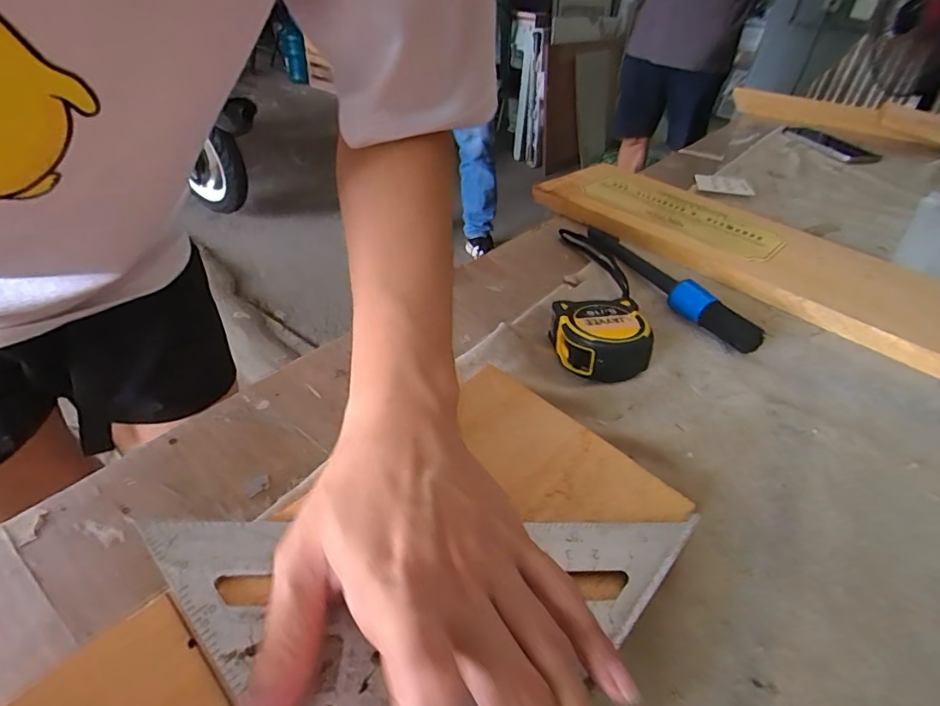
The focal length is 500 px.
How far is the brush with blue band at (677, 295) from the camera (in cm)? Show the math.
Endpoints: (588, 232), (759, 347)
True size ≈ 18.7 cm
Size in pixels = sqrt((759 - 588)^2 + (347 - 232)^2) = 206 px
Depth = focal length * true size / size in pixels = 500 * 18.7 / 206 = 45.4 cm
